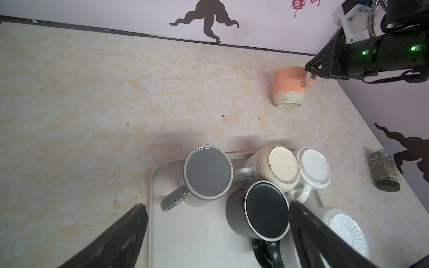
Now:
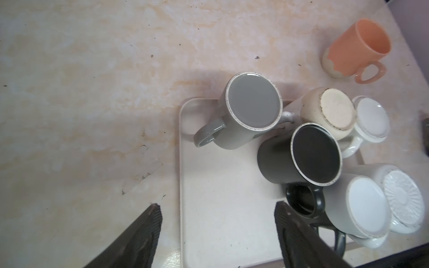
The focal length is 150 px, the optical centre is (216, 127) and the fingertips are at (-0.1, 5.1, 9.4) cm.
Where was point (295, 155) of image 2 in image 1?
[248, 214]
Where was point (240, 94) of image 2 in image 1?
[197, 167]
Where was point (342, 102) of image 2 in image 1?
[288, 157]
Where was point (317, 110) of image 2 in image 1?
[267, 167]
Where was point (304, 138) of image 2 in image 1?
[255, 196]
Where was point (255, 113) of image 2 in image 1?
[210, 183]
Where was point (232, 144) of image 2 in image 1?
[198, 204]
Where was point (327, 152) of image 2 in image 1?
[276, 208]
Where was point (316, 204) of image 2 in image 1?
[273, 258]
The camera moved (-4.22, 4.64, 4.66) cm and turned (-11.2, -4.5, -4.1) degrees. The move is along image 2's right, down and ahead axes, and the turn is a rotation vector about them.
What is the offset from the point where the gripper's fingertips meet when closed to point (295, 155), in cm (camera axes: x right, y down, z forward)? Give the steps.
In image 1: (248, 214)
Lens distortion: small
Without the rotation = (248, 214) rotated by (11.2, 4.5, 4.1) degrees = (252, 182)
Disparity in x = 252 − 295 = -43 px
Pixels from centre = 252 − 216 = 36 px
Depth = (focal length × move right − pixels from centre × move ahead) / disparity = (150 × (-4.22) − 36 × 4.66) / (-43) = (-633 − 167.76) / (-43) = -800.76 / (-43) = 18.6 cm
Right of the camera ≈ 9.7 cm
Down from the camera ≈ 3.2 cm
From the fingertips = (right, down, depth) − fingertips = (9.7, 3.2, 18.6) − (-0.1, 5.1, 9.4) = (9.8, -1.9, 9.2) cm
Between the fingers? no
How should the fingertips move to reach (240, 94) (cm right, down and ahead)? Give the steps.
In image 1: (197, 167)
Lens distortion: small, but non-square pixels can throw off triangulation
Estimated depth ≈ 18.1 cm
Right of the camera ≈ 2.9 cm
Down from the camera ≈ -3.8 cm
From the fingertips = (right, down, depth) − fingertips = (2.9, -3.8, 18.1) − (-0.1, 5.1, 9.4) = (3.0, -8.9, 8.7) cm
Between the fingers? no
